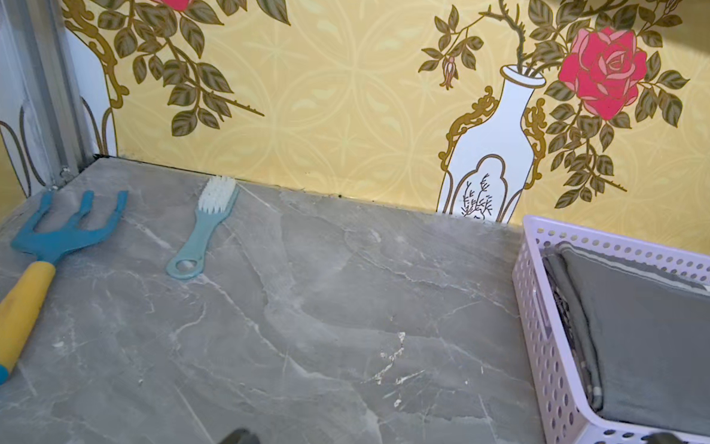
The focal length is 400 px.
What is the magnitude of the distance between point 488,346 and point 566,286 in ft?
0.32

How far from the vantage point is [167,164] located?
0.61 metres

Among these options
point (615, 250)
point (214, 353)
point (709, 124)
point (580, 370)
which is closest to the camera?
point (580, 370)

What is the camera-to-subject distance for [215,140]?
0.58 meters

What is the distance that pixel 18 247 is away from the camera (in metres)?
0.43

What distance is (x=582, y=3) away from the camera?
17.70 inches

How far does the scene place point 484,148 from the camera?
0.56 meters

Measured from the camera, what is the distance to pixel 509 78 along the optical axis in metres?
0.50

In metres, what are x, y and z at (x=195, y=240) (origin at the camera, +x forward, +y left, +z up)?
(0.468, 0.159, -0.019)

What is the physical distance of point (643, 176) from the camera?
21.90 inches

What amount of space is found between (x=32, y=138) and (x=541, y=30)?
60.6 centimetres

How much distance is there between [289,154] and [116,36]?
214 mm

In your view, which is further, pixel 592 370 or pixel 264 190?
pixel 264 190

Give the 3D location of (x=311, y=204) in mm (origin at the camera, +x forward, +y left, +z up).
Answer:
(555, 51, 22)

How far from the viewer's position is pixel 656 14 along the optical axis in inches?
17.49

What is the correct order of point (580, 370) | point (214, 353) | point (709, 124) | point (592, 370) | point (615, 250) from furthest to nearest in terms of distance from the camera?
point (709, 124), point (615, 250), point (214, 353), point (580, 370), point (592, 370)

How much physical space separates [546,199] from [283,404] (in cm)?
47.2

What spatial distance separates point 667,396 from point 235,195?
1.622ft

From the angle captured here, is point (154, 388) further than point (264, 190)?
No

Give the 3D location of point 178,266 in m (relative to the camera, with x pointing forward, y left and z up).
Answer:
(0.440, 0.164, -0.041)

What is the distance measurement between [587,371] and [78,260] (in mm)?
463

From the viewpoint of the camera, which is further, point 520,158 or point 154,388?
point 520,158

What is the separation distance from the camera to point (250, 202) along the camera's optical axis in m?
0.54
